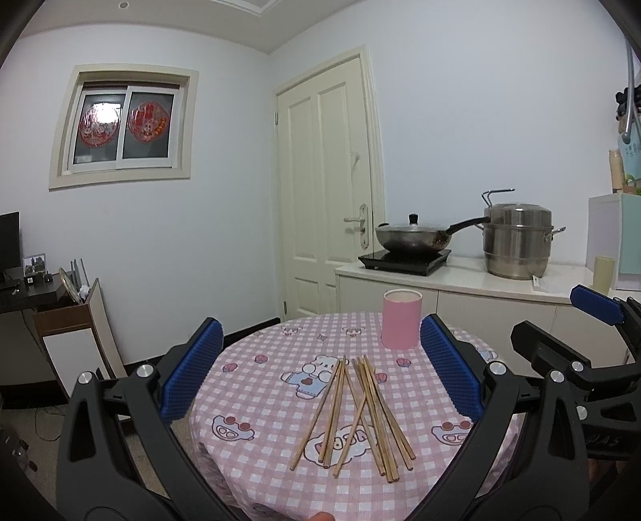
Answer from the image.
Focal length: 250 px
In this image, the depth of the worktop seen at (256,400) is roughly 12 inches.
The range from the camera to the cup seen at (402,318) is 17 inches.
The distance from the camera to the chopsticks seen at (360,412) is 11 inches.
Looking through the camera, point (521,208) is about 23 inches away.
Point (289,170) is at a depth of 69 inches.
